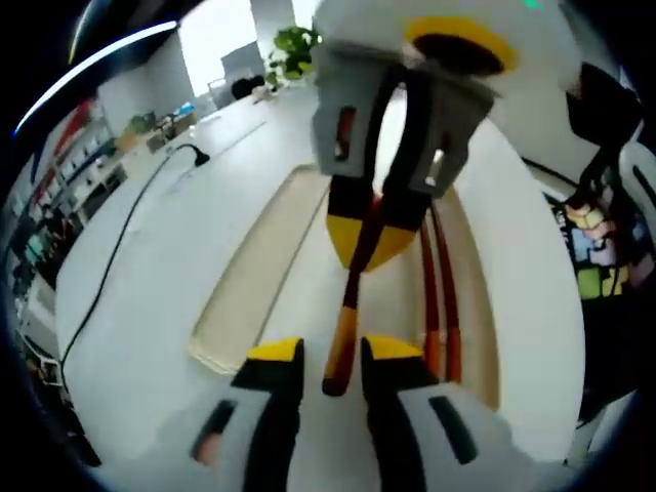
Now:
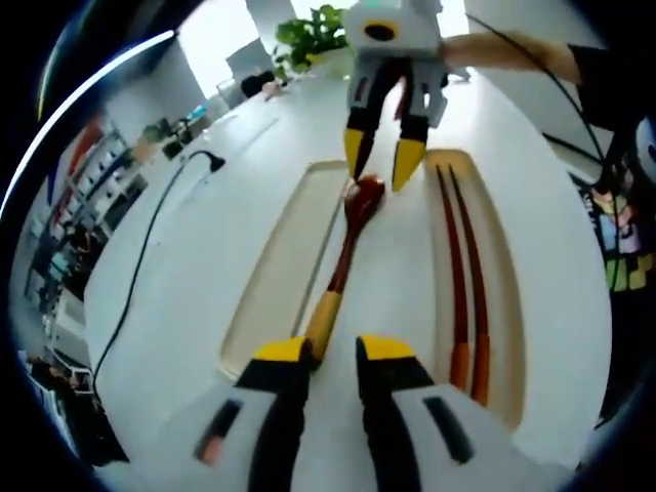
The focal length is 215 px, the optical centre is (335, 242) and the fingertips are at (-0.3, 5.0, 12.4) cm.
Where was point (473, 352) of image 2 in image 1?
[445, 343]
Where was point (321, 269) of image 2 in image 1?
[297, 263]
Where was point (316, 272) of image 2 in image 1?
[292, 265]
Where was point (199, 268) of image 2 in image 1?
[177, 256]
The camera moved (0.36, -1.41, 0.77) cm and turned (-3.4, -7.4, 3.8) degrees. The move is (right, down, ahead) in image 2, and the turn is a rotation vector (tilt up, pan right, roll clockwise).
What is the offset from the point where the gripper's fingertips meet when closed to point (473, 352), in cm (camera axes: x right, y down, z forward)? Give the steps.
In image 1: (445, 343)
Lens distortion: too large to triangulate
Depth ≈ 9.7 cm
Right of the camera ≈ 8.3 cm
Down from the camera ≈ 6.6 cm
From the fingertips = (right, down, depth) - fingertips = (8.3, 6.6, 9.7) - (-0.3, 5.0, 12.4) = (8.6, 1.6, -2.7) cm
Would closing now pinch that exact spot? no
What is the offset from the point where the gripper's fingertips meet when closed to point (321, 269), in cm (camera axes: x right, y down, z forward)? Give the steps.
In image 1: (297, 263)
Lens distortion: small
Without the rotation = (297, 263) rotated by (3.4, 7.4, -3.8) degrees = (326, 251)
Parallax in y = 251 - 269 = -18 px
Pixels from centre = 251 - 242 = 9 px
Depth = (focal length × move down - pixels from centre × move ahead) / parallax = (215 × (-1.41) - 9 × 0.77) / (-18) = (-303.15 - 6.93) / (-18) = -310.08 / (-18) = 17.2 cm
Right of the camera = (x - centre x) × depth / focal length = (321 - 335) × 17.2 / 215 = -1.1 cm
Down from the camera = (y - centre y) × depth / focal length = (269 - 242) × 17.2 / 215 = 2.2 cm
From the fingertips = (right, down, depth) - fingertips = (-1.1, 2.2, 17.2) - (-0.3, 5.0, 12.4) = (-0.8, -2.8, 4.8) cm
Would closing now pinch that exact spot? no
